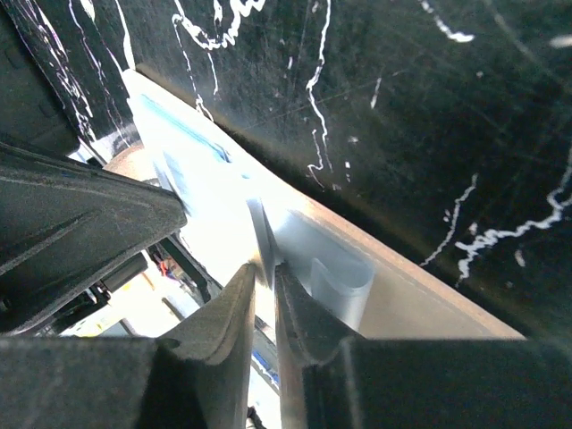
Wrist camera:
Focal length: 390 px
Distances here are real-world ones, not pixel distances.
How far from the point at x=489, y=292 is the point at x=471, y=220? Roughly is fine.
17 mm.
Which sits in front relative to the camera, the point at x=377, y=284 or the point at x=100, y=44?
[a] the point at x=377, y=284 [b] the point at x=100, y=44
[a]
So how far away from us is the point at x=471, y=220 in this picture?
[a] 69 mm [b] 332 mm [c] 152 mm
[a]
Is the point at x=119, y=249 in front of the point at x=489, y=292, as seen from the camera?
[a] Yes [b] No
[b]
